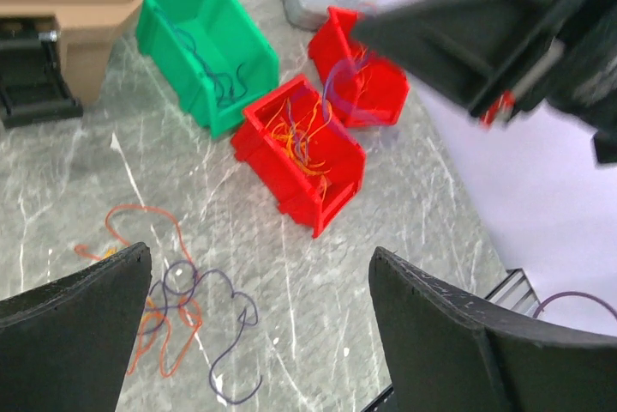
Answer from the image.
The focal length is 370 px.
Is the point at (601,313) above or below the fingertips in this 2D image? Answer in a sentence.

In the 2D image, the point at (601,313) is below the fingertips.

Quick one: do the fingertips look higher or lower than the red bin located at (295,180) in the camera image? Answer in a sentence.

In the camera image, the fingertips appear lower than the red bin located at (295,180).

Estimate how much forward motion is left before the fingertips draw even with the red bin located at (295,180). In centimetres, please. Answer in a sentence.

The forward offset of the red bin located at (295,180) from the gripper's fingertips along the tool axis is 22.9 centimetres.

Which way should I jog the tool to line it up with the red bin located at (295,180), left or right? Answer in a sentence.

Horizontally, the red bin located at (295,180) is offset from the gripper to the right.

